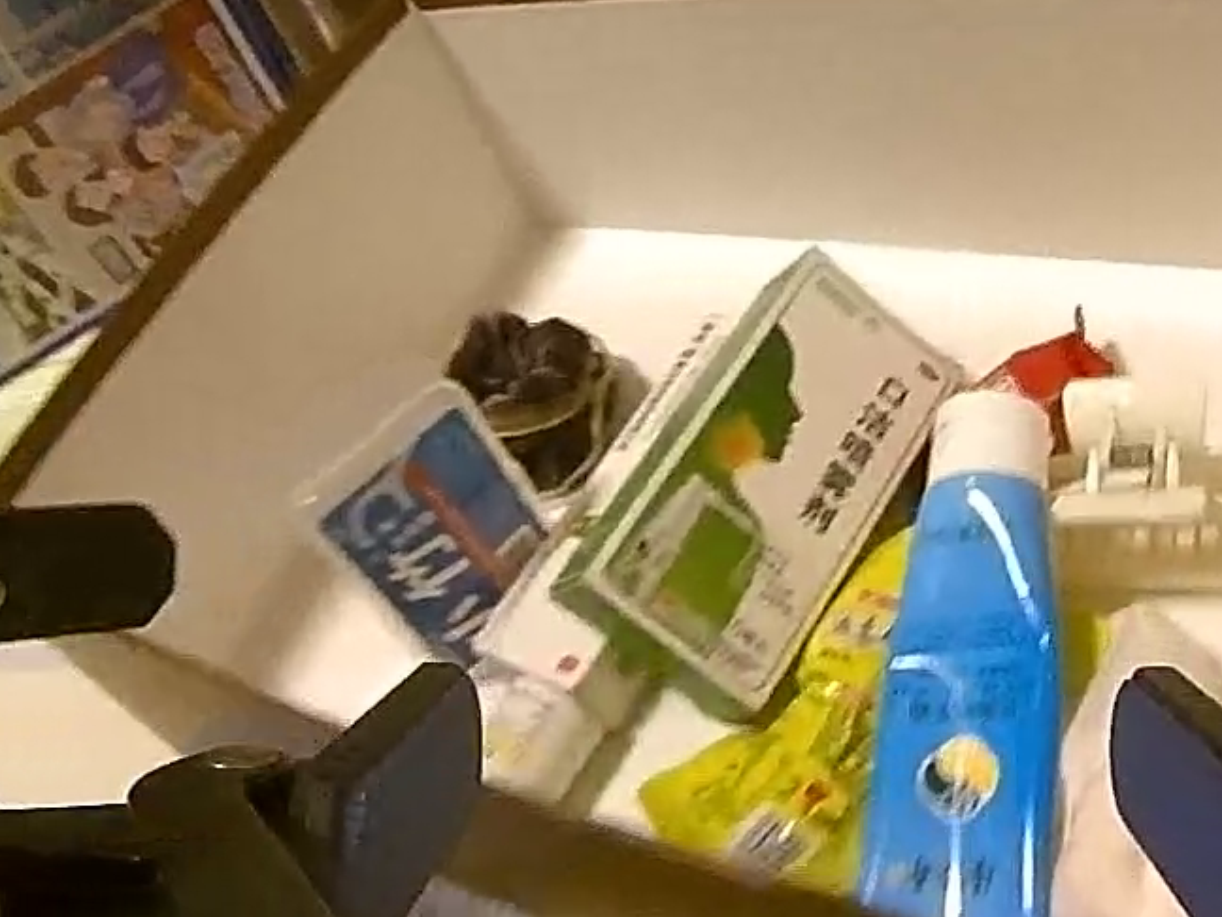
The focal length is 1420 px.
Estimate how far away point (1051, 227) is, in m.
0.431
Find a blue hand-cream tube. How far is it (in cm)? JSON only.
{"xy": [962, 816], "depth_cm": 28.5}
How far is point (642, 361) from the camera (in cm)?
47.2
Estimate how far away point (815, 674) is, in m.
0.342
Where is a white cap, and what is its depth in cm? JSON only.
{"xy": [983, 433], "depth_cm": 32.8}
